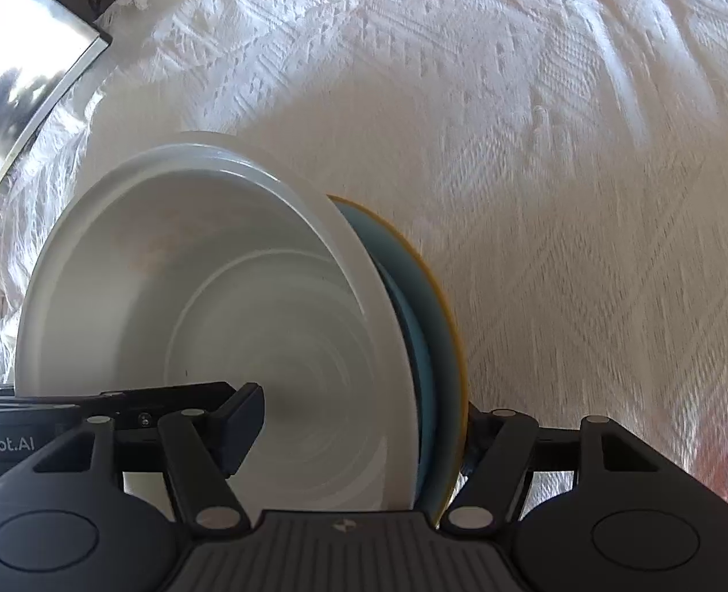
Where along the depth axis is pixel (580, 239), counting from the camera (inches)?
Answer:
6.4 inches.
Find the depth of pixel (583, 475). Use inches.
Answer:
Somewhere near 2.5 inches.
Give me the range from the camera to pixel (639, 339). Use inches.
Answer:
Pixel (639, 339) sits about 5.6 inches away.
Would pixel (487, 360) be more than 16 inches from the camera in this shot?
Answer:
Nope
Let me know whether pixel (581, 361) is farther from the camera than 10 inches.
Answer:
Nope
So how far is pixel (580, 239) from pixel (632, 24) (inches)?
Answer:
That's roughly 5.2 inches.
